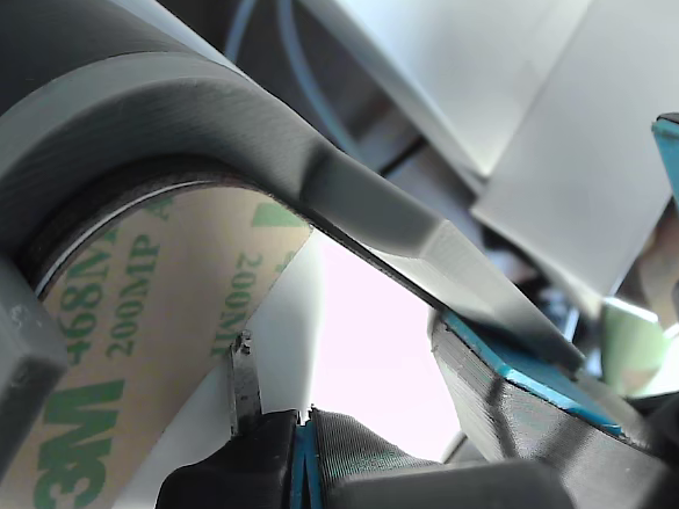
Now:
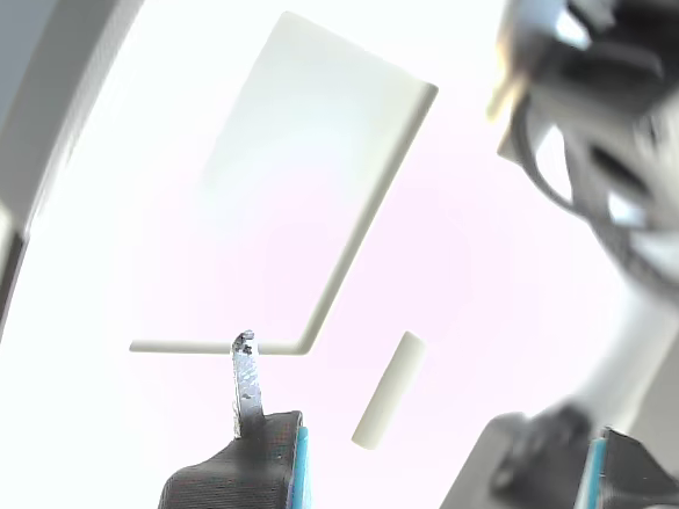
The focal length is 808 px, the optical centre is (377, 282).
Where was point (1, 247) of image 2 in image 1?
out of view
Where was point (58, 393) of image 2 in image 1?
out of view
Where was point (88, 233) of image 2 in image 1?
out of view
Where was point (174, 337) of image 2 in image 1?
out of view
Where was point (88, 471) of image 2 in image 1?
out of view
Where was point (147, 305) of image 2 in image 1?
out of view
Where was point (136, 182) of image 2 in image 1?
out of view
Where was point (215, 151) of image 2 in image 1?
out of view
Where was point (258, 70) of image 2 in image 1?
out of view
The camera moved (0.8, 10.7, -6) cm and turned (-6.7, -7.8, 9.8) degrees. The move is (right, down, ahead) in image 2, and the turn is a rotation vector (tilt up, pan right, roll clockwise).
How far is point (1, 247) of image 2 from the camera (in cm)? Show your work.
Same point in image 1: out of view, so can't triangulate
Depth ≈ 16.2 cm
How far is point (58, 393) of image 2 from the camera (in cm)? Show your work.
Same point in image 1: out of view, so can't triangulate
Depth ≈ 19.5 cm
